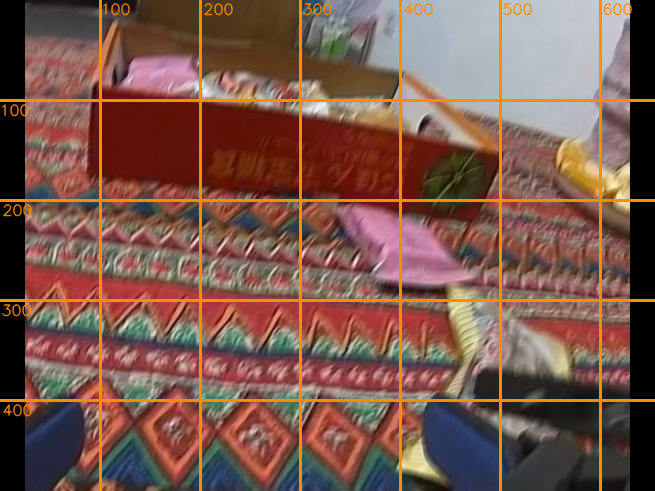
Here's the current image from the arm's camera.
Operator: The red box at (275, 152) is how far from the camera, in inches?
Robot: 16.3
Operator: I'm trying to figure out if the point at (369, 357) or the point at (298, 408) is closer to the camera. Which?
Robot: point at (298, 408)
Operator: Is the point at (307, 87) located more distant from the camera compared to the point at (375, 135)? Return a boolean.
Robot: true
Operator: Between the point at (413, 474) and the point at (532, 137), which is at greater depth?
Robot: point at (532, 137)
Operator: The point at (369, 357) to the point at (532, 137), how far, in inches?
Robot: 26.9
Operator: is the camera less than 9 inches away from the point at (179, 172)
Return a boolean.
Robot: false
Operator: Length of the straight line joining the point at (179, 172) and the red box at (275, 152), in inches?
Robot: 2.7
